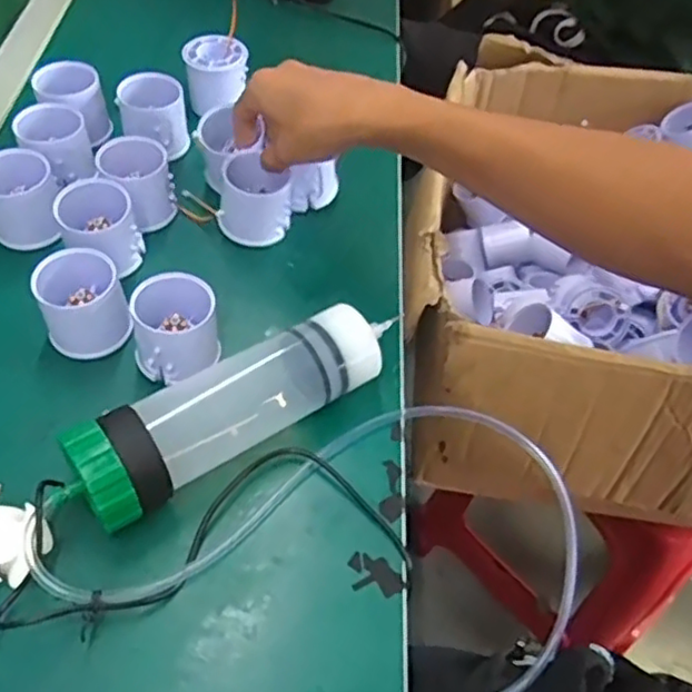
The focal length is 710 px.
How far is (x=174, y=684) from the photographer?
35.7cm

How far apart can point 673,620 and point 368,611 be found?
0.91 meters

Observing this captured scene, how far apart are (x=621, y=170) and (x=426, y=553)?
82.9 cm

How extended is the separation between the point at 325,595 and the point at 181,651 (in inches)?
3.15

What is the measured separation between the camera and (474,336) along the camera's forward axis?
0.53m

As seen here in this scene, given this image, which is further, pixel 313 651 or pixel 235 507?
pixel 235 507

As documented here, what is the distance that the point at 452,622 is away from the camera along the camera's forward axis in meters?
1.10

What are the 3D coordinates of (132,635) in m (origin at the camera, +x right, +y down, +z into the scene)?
(-0.110, 0.150, 0.367)

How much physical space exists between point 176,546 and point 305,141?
0.26 meters

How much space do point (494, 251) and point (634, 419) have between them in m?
0.31

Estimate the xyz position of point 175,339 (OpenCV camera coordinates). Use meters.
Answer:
(-0.107, -0.004, 0.444)

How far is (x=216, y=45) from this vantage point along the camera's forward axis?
0.62 meters

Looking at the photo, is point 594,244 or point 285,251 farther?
point 285,251

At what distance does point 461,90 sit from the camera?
0.72m

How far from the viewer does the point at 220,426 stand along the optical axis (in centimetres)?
45.1

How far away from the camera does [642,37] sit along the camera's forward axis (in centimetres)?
94.3

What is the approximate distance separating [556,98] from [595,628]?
65.1 centimetres

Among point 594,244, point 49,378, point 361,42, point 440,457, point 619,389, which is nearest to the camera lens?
point 594,244

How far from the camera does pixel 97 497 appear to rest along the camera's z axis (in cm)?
36.2

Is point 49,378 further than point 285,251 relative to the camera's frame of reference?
No

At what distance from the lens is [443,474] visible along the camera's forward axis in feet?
2.34

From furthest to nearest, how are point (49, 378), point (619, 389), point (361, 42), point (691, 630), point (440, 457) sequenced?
1. point (691, 630)
2. point (361, 42)
3. point (440, 457)
4. point (619, 389)
5. point (49, 378)

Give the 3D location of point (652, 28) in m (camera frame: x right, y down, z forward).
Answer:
(0.401, -0.416, 0.928)
